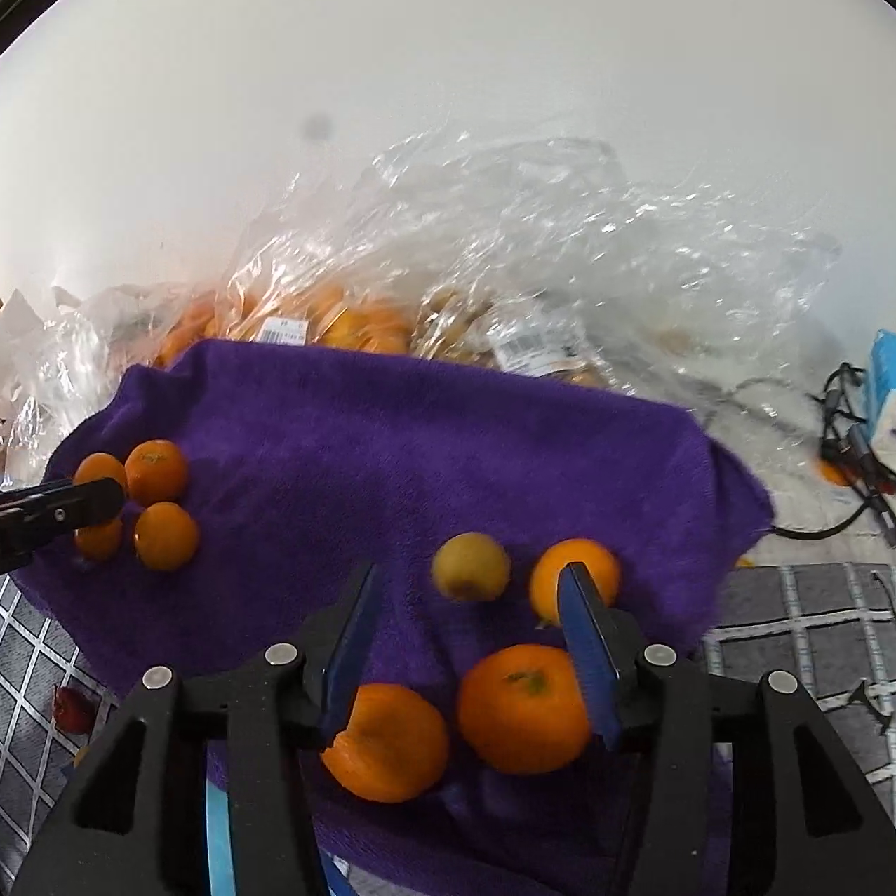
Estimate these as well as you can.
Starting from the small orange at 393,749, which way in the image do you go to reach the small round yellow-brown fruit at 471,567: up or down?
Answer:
up
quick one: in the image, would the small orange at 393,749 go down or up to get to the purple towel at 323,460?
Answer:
up
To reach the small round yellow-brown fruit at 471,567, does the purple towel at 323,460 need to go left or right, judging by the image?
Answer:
right
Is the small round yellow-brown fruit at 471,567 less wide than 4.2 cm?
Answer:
yes
